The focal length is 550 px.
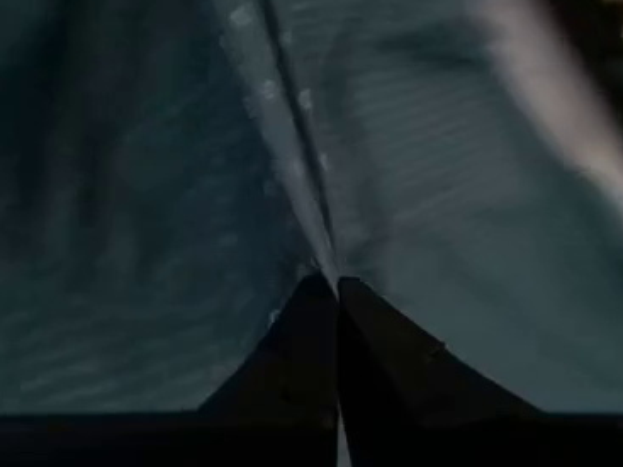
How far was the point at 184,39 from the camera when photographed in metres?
0.233

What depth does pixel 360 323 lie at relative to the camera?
8.6cm

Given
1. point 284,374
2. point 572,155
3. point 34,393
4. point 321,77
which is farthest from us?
point 572,155

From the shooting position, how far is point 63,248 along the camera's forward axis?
199mm

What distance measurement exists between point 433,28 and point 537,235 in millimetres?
151

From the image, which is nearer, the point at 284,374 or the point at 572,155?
the point at 284,374

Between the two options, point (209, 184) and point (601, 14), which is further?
point (601, 14)

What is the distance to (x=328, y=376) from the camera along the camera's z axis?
0.226 ft

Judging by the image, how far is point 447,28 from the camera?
13.23 inches

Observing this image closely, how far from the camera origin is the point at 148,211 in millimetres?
219

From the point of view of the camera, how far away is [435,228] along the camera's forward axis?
31.3 cm

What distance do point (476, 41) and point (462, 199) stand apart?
108 mm

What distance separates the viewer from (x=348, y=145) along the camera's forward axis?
28.2cm

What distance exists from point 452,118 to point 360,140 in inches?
3.06

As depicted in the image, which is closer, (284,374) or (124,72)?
(284,374)

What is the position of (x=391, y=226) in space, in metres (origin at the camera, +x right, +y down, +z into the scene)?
(0.042, -0.004, 0.293)

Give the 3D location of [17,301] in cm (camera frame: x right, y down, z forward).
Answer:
(-10.2, 2.4, 18.9)

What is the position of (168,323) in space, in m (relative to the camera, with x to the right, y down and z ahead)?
(-0.056, 0.035, 0.217)

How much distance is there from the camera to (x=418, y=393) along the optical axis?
0.211ft

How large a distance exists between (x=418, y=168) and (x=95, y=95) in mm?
177

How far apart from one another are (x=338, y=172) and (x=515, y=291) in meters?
0.150

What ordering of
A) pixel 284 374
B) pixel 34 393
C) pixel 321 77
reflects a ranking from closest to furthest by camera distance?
pixel 284 374, pixel 34 393, pixel 321 77

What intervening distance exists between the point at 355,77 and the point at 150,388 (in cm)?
18.3
